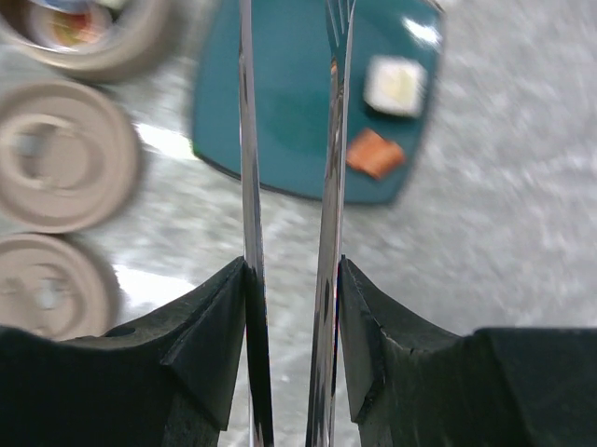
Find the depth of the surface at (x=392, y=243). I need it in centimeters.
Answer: 31.3 centimeters.
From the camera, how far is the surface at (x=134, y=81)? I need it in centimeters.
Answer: 29.2 centimeters.
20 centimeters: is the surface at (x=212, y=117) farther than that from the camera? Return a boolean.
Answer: True
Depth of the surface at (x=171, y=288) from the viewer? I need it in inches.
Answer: 11.6 inches.
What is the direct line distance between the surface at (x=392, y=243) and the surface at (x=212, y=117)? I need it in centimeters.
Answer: 17.8 centimeters.
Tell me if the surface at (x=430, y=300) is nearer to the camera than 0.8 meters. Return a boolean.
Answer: True
